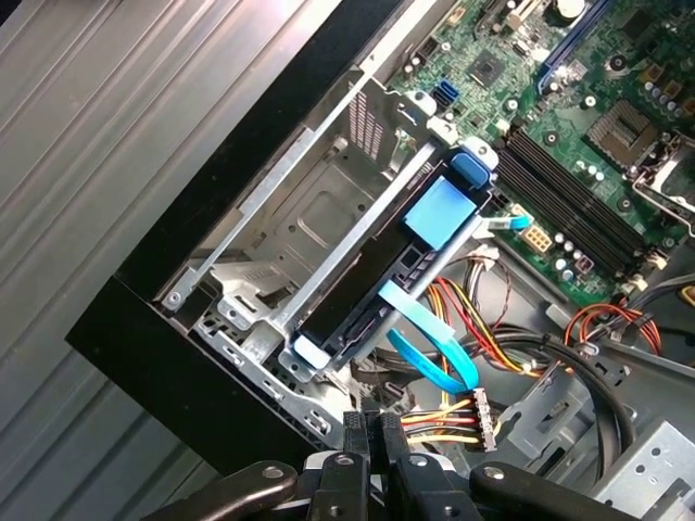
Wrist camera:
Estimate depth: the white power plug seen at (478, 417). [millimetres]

167

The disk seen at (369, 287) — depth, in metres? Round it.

0.19

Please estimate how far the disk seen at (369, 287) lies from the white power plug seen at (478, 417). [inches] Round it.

3

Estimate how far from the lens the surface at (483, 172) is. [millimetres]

180

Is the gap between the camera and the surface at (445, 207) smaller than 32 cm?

yes

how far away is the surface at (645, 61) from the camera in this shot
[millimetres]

323

